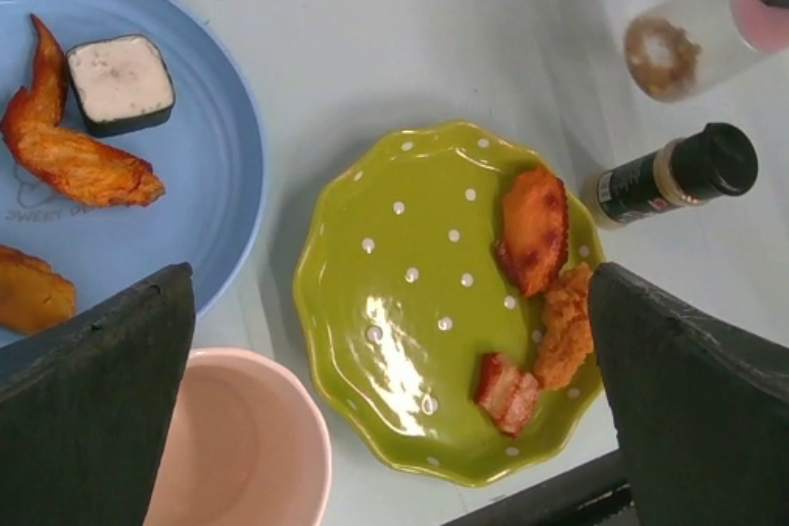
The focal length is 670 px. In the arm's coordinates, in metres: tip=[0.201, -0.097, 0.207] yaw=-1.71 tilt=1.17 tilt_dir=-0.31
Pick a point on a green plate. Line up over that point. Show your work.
Green plate: pixel (408, 302)
Going straight down, the gripper lands at: (235, 331)
Error right in the image ≈ 0.092 m
Error up in the image ≈ 0.017 m
Image right, in the arm's axes = (cos(yaw), sin(yaw)) = (cos(-1.71), sin(-1.71)) = (-0.139, -0.990)
Image up, in the arm's axes = (-sin(yaw), cos(yaw)) = (0.990, -0.139)
Move = error right × image right + error up × image up = 0.092 × (-0.139, -0.990) + 0.017 × (0.990, -0.139) = (0.004, -0.093) m
Target = tip + move = (0.201, -0.097) + (0.004, -0.093) = (0.205, -0.190) m
Distance to move = √(0.004² + (-0.093)²) = 0.093 m
Lined up already (within 0.02 m)? 0.093 ≥ 0.02, so no
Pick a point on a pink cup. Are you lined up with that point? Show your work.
Pink cup: pixel (238, 501)
Going straight down, the gripper lands at: (235, 331)
Error right in the image ≈ 0.006 m
Error up in the image ≈ -0.078 m
Image right, in the arm's axes = (cos(yaw), sin(yaw)) = (cos(-1.71), sin(-1.71)) = (-0.139, -0.990)
Image up, in the arm's axes = (-sin(yaw), cos(yaw)) = (0.990, -0.139)
Move = error right × image right + error up × image up = 0.006 × (-0.139, -0.990) + (-0.078) × (0.990, -0.139) = (-0.078, 0.005) m
Target = tip + move = (0.201, -0.097) + (-0.078, 0.005) = (0.123, -0.092) m
Distance to move = √((-0.078)² + 0.005²) = 0.078 m
Lined up (within 0.02 m)? 0.078 ≥ 0.02, so no
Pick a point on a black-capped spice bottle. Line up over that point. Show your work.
Black-capped spice bottle: pixel (701, 167)
Going straight down, the gripper lands at: (235, 331)
Error right in the image ≈ 0.222 m
Error up in the image ≈ 0.085 m
Image right, in the arm's axes = (cos(yaw), sin(yaw)) = (cos(-1.71), sin(-1.71)) = (-0.139, -0.990)
Image up, in the arm's axes = (-sin(yaw), cos(yaw)) = (0.990, -0.139)
Move = error right × image right + error up × image up = 0.222 × (-0.139, -0.990) + 0.085 × (0.990, -0.139) = (0.053, -0.232) m
Target = tip + move = (0.201, -0.097) + (0.053, -0.232) = (0.254, -0.329) m
Distance to move = √(0.053² + (-0.232)²) = 0.238 m
Lined up already (within 0.02 m)? 0.238 ≥ 0.02, so no
